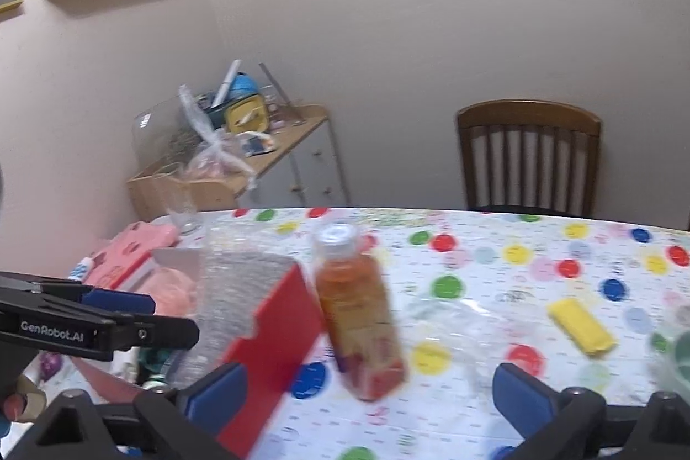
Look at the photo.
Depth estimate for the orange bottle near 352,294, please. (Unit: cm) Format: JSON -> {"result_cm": 34}
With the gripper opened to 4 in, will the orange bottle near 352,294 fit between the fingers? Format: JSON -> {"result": true}
